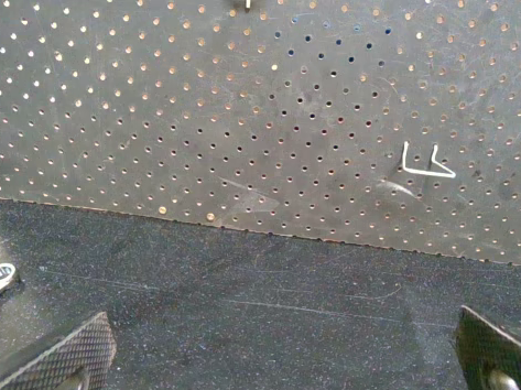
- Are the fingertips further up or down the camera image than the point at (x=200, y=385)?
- The fingertips are further up in the camera image.
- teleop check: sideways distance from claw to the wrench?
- The left/right gap between the gripper fingers and the wrench measures 245 millimeters to the left.
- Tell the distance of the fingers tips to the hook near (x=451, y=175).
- Distance from the fingertips to the hook near (x=451, y=175): 288 millimeters.
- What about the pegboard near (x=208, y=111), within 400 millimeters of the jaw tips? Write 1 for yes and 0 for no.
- 1
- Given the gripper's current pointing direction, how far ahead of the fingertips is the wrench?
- The approach-axis offset between the TCP and the wrench is 154 millimeters.
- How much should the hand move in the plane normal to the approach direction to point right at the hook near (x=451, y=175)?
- The in-plane displacement from the gripper axis to the hook near (x=451, y=175) amounts to 146 millimeters to the right and 53 millimeters down.
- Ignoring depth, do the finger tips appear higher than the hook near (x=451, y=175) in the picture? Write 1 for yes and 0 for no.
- 0.
